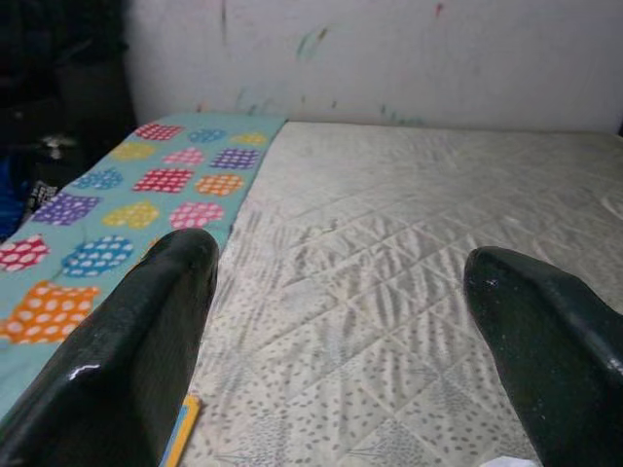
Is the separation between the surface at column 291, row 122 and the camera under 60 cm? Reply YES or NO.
NO
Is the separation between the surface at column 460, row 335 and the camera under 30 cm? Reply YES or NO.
NO
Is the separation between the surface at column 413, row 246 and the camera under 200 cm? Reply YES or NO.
YES
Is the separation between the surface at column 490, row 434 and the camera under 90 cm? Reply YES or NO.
YES
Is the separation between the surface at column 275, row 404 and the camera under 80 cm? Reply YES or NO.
YES
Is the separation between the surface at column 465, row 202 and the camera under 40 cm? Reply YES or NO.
NO
